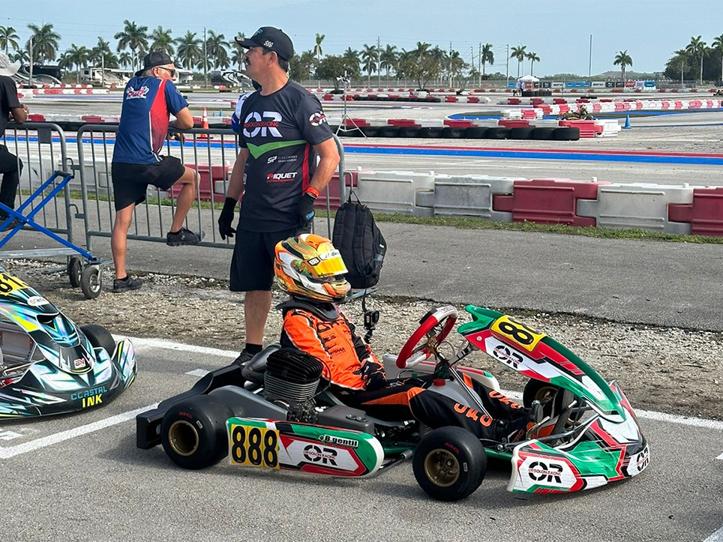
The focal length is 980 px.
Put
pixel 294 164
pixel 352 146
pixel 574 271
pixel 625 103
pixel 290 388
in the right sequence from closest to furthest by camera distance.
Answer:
pixel 290 388 → pixel 294 164 → pixel 574 271 → pixel 352 146 → pixel 625 103

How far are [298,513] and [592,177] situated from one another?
12.1 meters

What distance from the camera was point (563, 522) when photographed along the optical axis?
3.58 m

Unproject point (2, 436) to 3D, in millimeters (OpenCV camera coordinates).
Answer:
(-1678, 775, 4599)

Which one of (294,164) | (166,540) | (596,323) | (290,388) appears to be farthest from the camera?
(596,323)

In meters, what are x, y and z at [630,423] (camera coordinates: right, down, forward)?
(1.06, 0.60, 3.89)

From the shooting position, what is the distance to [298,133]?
5.42 metres

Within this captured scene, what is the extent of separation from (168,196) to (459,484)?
32.3 ft

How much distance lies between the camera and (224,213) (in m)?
5.78

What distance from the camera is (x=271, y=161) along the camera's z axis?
5417 mm

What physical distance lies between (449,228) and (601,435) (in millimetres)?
6868

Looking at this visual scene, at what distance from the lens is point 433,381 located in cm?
426

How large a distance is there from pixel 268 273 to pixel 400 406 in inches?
64.4

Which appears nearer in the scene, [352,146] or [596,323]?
[596,323]

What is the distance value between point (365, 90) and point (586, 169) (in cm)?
3724

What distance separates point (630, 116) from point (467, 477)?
3148cm

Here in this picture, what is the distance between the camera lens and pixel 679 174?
1533cm

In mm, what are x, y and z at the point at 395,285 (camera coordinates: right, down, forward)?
(274, 114, 7895)

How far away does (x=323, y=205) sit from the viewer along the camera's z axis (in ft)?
37.1

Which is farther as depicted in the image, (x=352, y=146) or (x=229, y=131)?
(x=352, y=146)

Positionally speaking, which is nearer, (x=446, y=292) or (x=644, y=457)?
(x=644, y=457)

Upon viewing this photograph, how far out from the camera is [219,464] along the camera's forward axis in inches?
167

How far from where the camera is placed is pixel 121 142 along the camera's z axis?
7435mm
